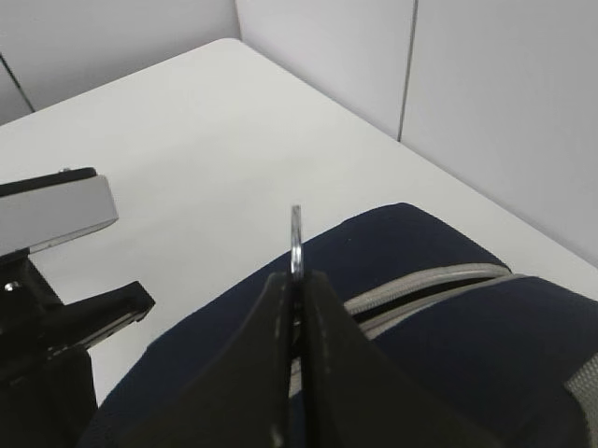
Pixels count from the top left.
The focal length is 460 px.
* **the surface at (98, 153) z distance from camera:** 62.6 cm
* **dist the surface at (223, 123) to the surface at (410, 70):** 26.8 cm
* **the surface at (223, 123) distance from lens:** 65.4 cm
